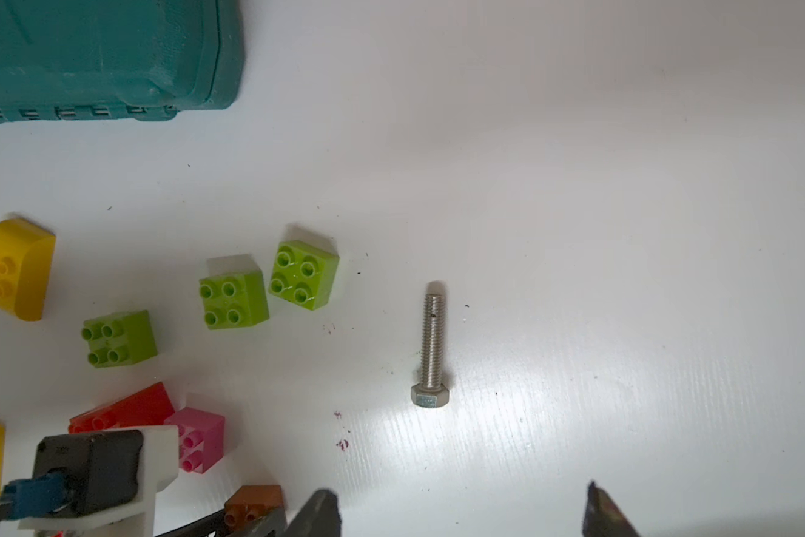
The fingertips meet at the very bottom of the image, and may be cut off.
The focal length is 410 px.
how much further does the gripper need to advance to be level with the pink square lego brick at (199, 425) Around 15 cm forward.
how much further does the gripper need to advance to be level with the bolt at (429, 392) Around 14 cm forward.
If you want to line up with the bolt at (429, 392), is it a left or a right move? Confirmed: left.
In the left-right direction, how far is the pink square lego brick at (199, 425) from the fingers? Best guess: 18 cm to the left.
